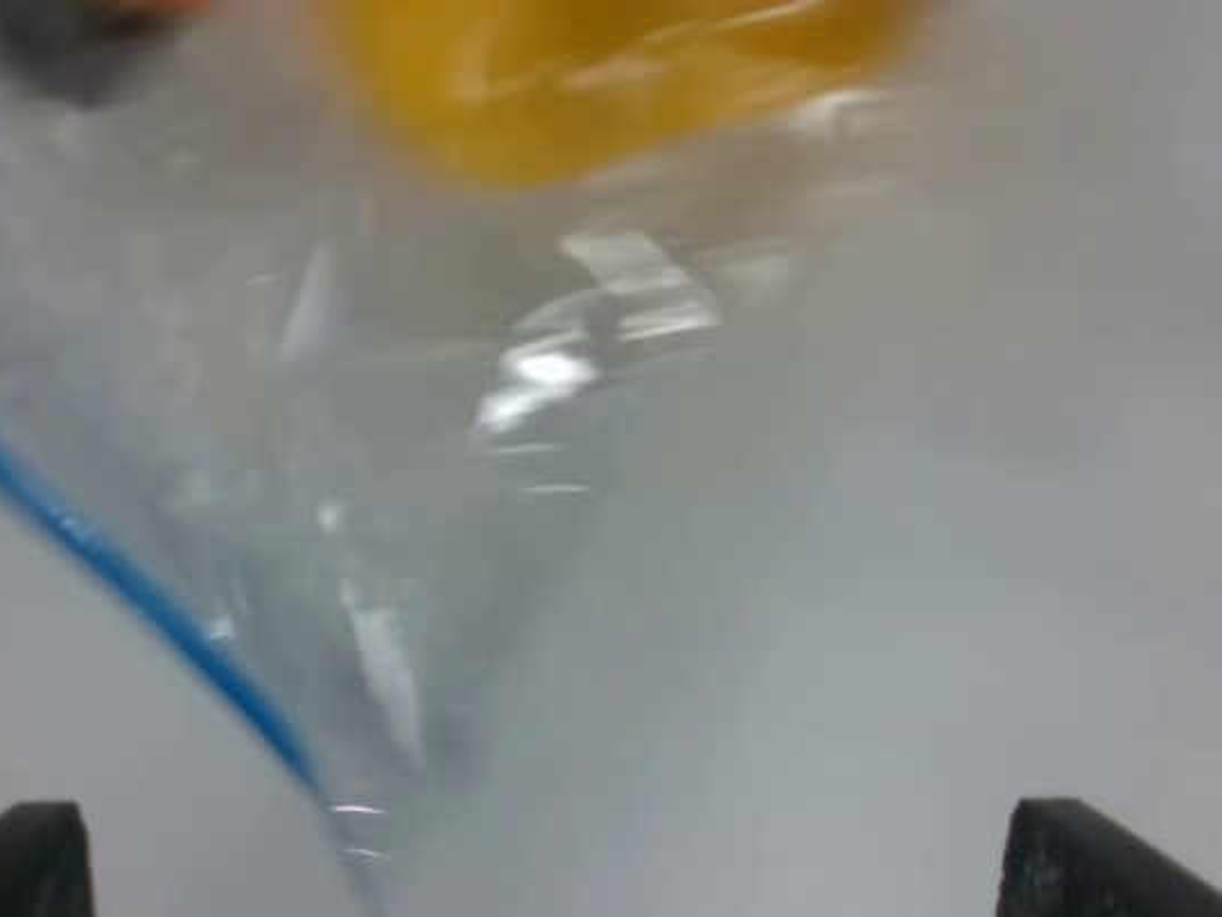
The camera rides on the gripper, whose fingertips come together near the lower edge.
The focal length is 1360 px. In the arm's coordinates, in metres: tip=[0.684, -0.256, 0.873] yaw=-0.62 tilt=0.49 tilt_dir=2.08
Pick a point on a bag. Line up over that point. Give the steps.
Bag: pixel (457, 455)
Spot straight below the gripper: (867, 582)
Offset right in the image ≈ -0.092 m
Offset up in the image ≈ 0.018 m
Image right, in the arm's axes = (cos(yaw), sin(yaw)) = (cos(-0.62), sin(-0.62)) = (0.814, -0.581)
Image up, in the arm's axes = (-sin(yaw), cos(yaw)) = (0.581, 0.814)
Move = offset right * image right + offset up * image up = -0.092 * (0.814, -0.581) + 0.018 * (0.581, 0.814) = (-0.064, 0.068) m
Goal = tip + move = (0.684, -0.256) + (-0.064, 0.068) = (0.620, -0.188) m
Length of the move = sqrt((-0.064)^2 + 0.068^2) = 0.093 m
Lined up already (within 0.02 m)? 0.093 >= 0.02, so no
